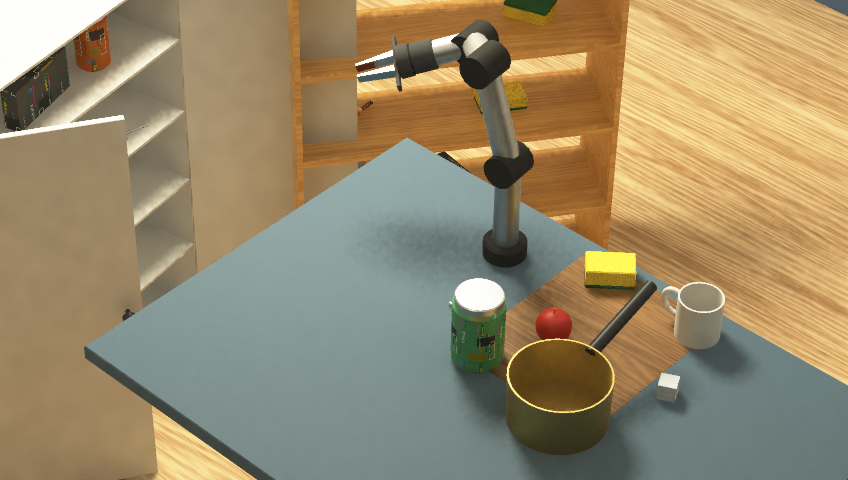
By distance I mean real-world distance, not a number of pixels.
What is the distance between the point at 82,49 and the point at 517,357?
1312 millimetres

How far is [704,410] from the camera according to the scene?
3.456 metres

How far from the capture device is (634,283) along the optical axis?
3.670 m

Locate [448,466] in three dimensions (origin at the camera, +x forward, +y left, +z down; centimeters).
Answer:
(335.3, -3.8, 35.4)

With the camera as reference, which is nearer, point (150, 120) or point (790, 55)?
point (150, 120)

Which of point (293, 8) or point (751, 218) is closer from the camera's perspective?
point (293, 8)

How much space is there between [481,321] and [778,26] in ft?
8.458

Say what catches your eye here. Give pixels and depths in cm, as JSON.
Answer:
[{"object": "cube", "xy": [668, 387], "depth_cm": 345.2}, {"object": "mug", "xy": [696, 314], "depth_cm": 352.0}]

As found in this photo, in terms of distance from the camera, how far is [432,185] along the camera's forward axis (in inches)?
153.36

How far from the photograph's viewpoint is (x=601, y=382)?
135.46 inches

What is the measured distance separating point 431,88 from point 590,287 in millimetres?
1186

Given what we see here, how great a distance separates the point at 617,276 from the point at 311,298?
52.3cm

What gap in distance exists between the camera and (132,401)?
431.8cm

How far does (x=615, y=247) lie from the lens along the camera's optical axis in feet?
16.552

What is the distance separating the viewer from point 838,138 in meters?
5.384

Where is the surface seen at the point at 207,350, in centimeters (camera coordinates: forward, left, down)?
(355.0, 35.8, 18.3)

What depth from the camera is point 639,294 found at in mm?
3490

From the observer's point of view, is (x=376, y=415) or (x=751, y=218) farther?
(x=751, y=218)
